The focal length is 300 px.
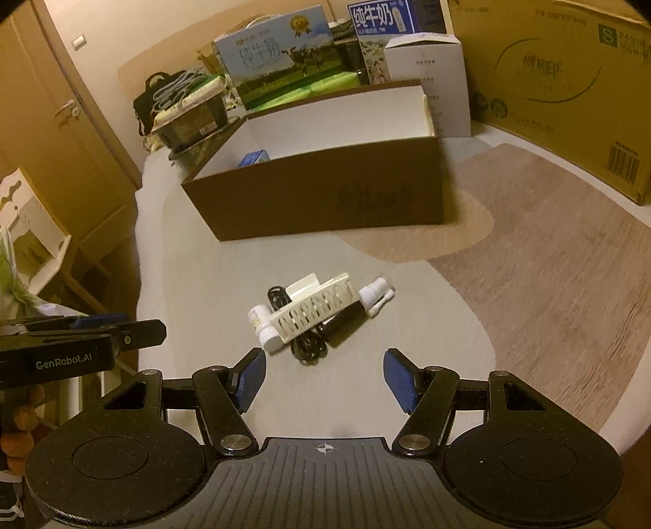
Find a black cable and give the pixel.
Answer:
[307, 346]

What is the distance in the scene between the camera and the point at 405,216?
0.356 m

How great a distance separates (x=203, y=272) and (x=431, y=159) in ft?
1.141

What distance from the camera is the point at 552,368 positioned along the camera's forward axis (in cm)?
20.6

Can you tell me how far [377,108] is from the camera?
1.536 feet

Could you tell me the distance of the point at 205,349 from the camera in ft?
1.111

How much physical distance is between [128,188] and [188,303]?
5.440 ft

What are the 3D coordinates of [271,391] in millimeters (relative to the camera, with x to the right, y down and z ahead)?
(-52, 108, 282)

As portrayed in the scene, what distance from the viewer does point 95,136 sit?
124.4 centimetres

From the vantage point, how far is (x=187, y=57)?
3.960ft

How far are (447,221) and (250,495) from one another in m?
0.369

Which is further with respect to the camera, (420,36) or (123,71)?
(123,71)

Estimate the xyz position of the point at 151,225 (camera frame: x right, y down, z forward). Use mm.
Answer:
(-397, -128, 612)

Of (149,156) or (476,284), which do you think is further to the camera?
(149,156)

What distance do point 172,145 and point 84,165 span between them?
130.4cm

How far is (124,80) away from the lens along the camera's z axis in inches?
44.91

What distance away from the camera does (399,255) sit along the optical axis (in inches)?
13.48

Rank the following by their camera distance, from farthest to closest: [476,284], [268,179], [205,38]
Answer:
1. [205,38]
2. [268,179]
3. [476,284]
